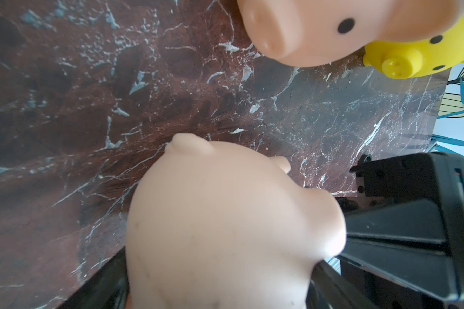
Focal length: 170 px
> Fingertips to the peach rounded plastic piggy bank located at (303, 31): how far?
12.0 centimeters
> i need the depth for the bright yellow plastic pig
17.5 centimeters
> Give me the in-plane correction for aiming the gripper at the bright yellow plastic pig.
right 19.9 centimeters, up 8.7 centimeters
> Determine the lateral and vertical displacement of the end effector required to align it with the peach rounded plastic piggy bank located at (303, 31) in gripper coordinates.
right 4.7 centimeters, up 10.0 centimeters
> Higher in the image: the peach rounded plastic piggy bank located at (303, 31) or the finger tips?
the peach rounded plastic piggy bank located at (303, 31)
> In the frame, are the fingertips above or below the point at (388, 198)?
below
